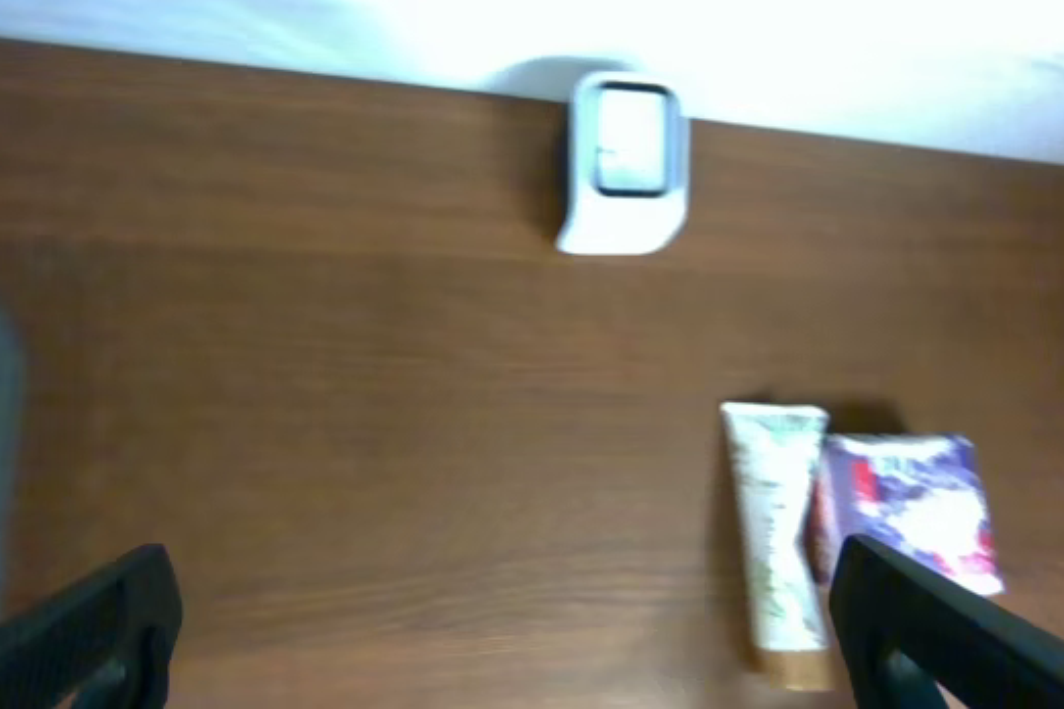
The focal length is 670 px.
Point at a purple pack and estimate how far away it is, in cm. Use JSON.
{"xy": [901, 493], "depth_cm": 50.8}
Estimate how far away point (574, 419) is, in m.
0.52
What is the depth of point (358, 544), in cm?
46.0
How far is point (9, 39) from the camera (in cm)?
47.9
